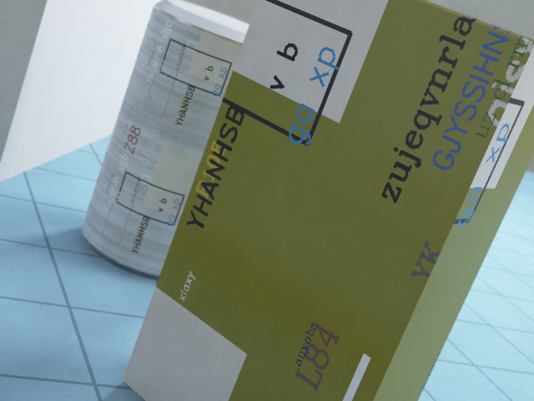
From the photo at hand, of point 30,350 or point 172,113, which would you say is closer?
point 30,350

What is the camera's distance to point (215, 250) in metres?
0.27

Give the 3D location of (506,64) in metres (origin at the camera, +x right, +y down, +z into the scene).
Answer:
(0.062, -0.035, 0.214)

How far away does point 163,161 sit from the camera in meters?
0.37

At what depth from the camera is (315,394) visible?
249 mm

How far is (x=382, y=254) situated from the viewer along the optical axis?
0.23 meters

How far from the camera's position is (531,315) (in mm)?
562

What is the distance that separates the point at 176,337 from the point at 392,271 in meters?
0.09

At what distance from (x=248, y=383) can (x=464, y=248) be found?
81mm

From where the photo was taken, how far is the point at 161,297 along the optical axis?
0.29 metres

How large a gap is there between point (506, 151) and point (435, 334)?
0.200 ft

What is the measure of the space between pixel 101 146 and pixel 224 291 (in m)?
0.32

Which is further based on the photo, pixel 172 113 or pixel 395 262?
pixel 172 113

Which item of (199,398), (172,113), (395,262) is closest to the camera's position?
(395,262)

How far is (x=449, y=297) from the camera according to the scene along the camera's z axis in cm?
24.7

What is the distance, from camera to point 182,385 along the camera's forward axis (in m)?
0.28

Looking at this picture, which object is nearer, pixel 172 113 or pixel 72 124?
pixel 172 113

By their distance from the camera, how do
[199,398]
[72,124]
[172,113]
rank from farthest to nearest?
[72,124] > [172,113] > [199,398]

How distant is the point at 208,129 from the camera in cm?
36.8

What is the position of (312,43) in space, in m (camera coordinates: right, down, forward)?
(0.014, -0.047, 0.249)

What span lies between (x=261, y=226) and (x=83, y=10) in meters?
0.25

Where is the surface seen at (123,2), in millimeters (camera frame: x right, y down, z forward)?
(-89, -123, 518)

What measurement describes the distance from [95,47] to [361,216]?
307mm
